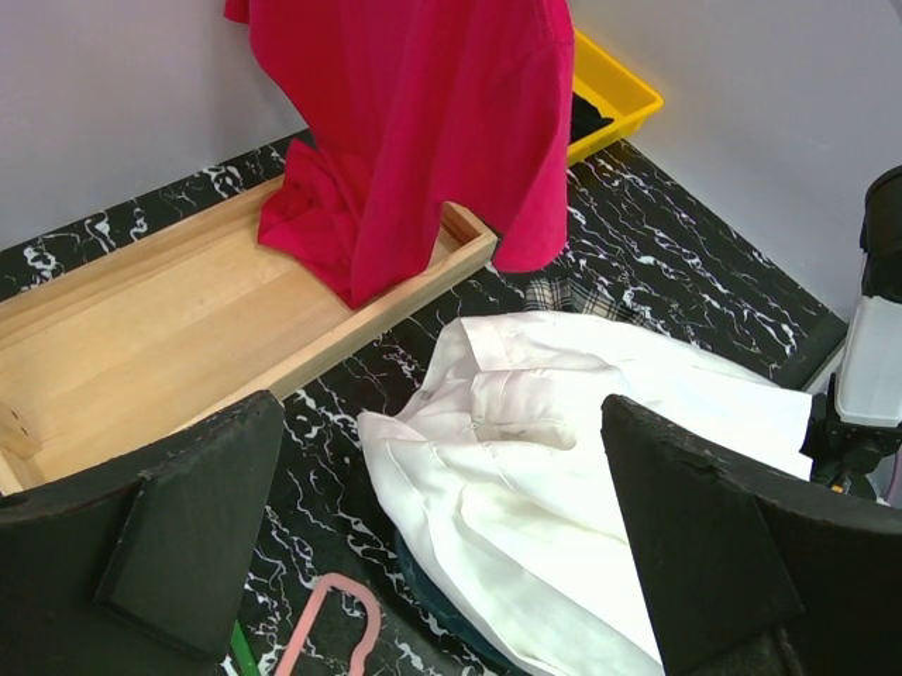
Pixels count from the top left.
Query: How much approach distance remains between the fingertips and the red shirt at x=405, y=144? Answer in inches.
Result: Close to 13.5 inches.
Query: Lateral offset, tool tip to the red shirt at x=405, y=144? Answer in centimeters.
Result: Something like 4.0 centimeters to the left.
